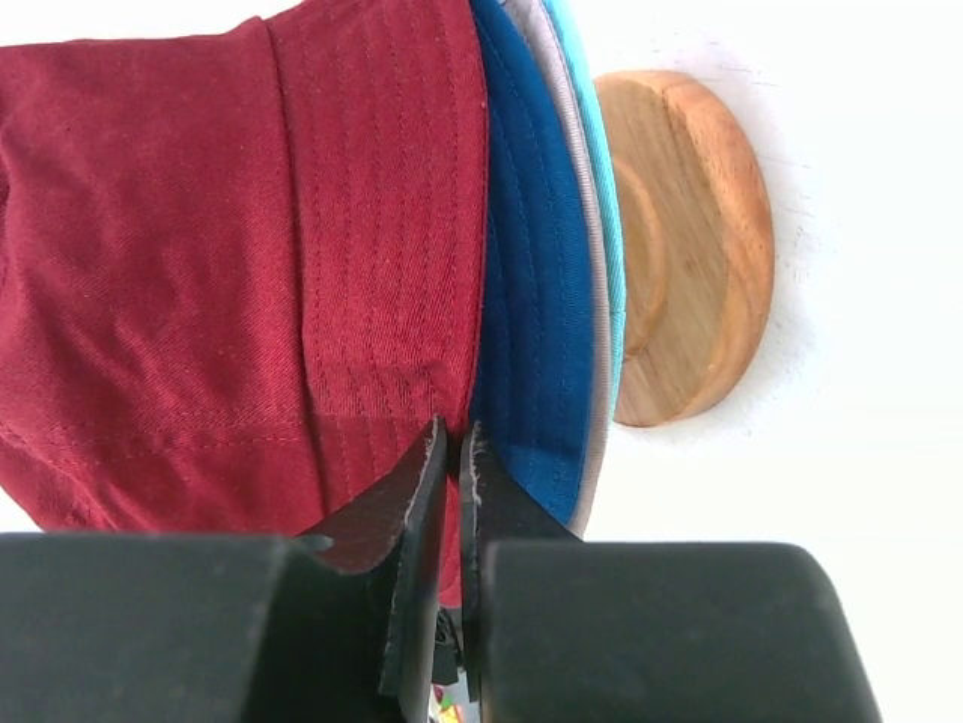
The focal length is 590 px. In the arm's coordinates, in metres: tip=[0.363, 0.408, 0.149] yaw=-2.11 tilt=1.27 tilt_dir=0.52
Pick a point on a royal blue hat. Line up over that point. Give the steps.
Royal blue hat: at (533, 387)
Where the gripper would land: (456, 436)
Offset right in the image ≈ 0.014 m
Offset up in the image ≈ 0.018 m
Image right, in the arm's axes = (cos(yaw), sin(yaw)) = (cos(-2.11), sin(-2.11)) = (-0.513, -0.858)
Image up, in the arm's axes = (-sin(yaw), cos(yaw)) = (0.858, -0.513)
Move = offset right × image right + offset up × image up = 0.014 × (-0.513, -0.858) + 0.018 × (0.858, -0.513) = (0.008, -0.021) m
Goal = tip + move = (0.363, 0.408) + (0.008, -0.021) = (0.371, 0.387) m
Distance to move = √(0.008² + (-0.021)²) = 0.022 m
Lined up before the move (within 0.02 m)? 0.022 ≥ 0.02, so no
